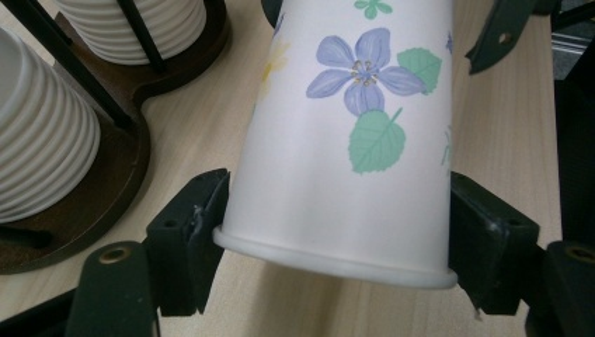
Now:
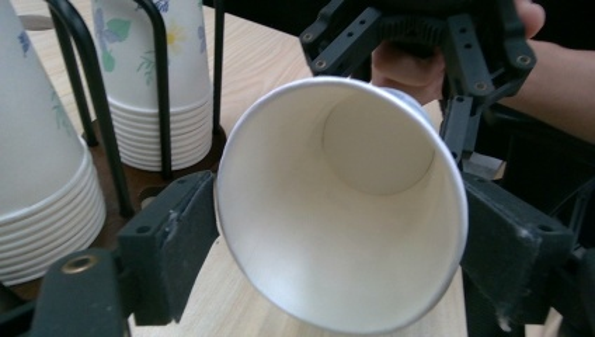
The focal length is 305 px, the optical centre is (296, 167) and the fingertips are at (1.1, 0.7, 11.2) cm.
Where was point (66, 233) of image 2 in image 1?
[50, 160]
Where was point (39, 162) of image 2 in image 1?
out of view
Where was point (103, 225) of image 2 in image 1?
[98, 141]
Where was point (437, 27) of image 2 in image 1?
out of view
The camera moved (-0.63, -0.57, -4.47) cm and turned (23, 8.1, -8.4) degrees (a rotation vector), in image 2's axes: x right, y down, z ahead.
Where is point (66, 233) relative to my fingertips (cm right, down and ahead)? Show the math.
Same point in image 1: (50, 160)
Lens distortion: small
With the camera's turn undone = (50, 160) rotated by (-23, -8.1, 8.4) degrees = (-53, 248)
Parallax in x = -53 - 66 = -119 px
Pixels from centre = -53 - 296 = -349 px
Depth = (focal length × move right - pixels from centre × move ahead) / parallax = (305 × (-0.63) - (-349) × (-4.47)) / (-119) = (-192.15 - 1560.03) / (-119) = -1752.18 / (-119) = 14.7 cm
Right of the camera = (x - centre x) × depth / focal length = (66 - 296) × 14.7 / 305 = -11.1 cm
Down from the camera = (y - centre y) × depth / focal length = (233 - 167) × 14.7 / 305 = 3.2 cm
Offset = (right, down, depth) - fingertips = (-11.1, 3.2, 14.7) - (1.1, 0.7, 11.2) = (-12.2, 2.5, 3.5) cm
Between the fingers? no
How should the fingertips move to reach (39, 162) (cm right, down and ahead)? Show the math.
Same point in image 1: out of view, so can't triangulate
Estimated depth ≈ 12.2 cm
Right of the camera = (x - centre x) × depth / focal length = (39 - 296) × 12.2 / 305 = -10.3 cm
Down from the camera = (y - centre y) × depth / focal length = (162 - 167) × 12.2 / 305 = -0.2 cm
Offset = (right, down, depth) - fingertips = (-10.3, -0.2, 12.2) - (1.1, 0.7, 11.2) = (-11.4, -0.9, 1.0) cm
Between the fingers? no
